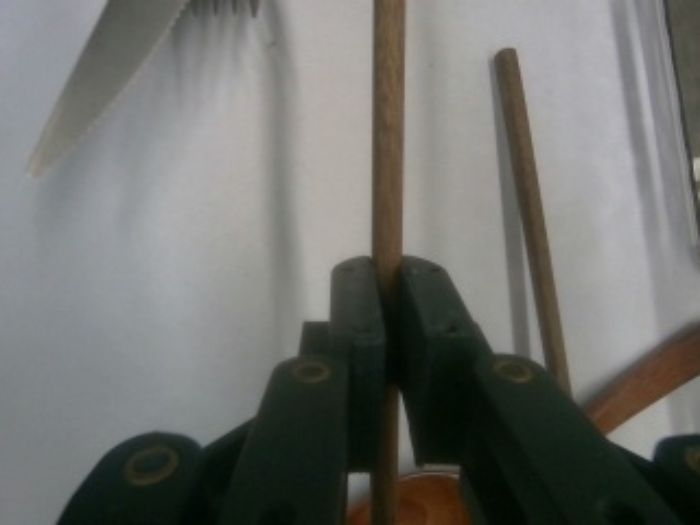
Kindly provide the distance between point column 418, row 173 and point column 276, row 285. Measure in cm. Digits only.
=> 6.3
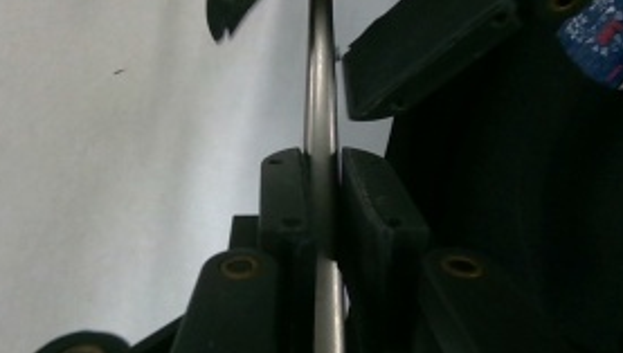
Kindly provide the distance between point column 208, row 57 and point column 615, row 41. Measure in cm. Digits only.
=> 18.7
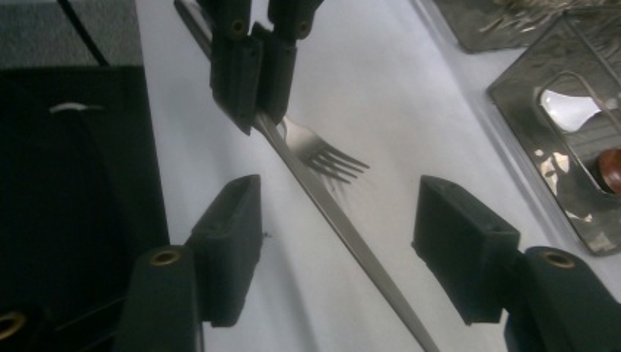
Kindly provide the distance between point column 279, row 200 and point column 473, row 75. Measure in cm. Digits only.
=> 20.7
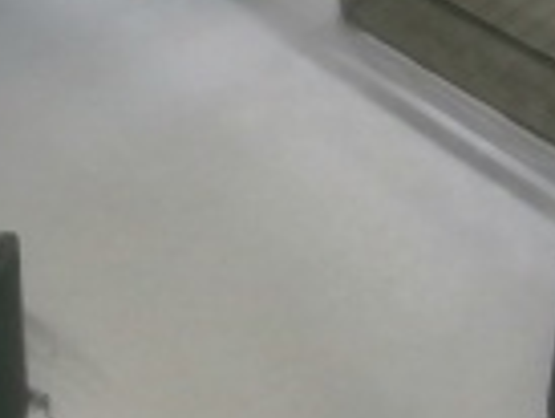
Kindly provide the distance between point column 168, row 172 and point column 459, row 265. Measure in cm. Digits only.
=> 9.8
